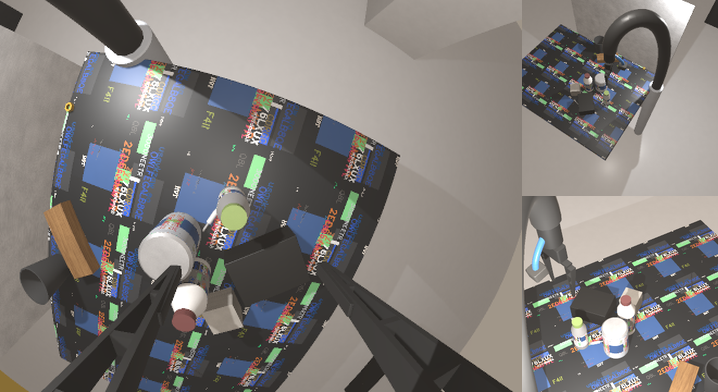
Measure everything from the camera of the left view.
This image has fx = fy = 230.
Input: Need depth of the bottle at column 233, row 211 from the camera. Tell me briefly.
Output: In camera coordinates, the bottle at column 233, row 211 has a depth of 26.0 centimeters.
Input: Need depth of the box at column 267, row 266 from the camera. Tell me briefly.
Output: In camera coordinates, the box at column 267, row 266 has a depth of 34.4 centimeters.
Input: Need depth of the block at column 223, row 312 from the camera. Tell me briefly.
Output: In camera coordinates, the block at column 223, row 312 has a depth of 34.9 centimeters.
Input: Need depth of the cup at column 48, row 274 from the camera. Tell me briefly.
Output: In camera coordinates, the cup at column 48, row 274 has a depth of 27.3 centimeters.
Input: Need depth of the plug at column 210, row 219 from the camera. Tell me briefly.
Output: In camera coordinates, the plug at column 210, row 219 has a depth of 36.6 centimeters.
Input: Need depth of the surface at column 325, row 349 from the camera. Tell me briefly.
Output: In camera coordinates, the surface at column 325, row 349 has a depth of 161.6 centimeters.
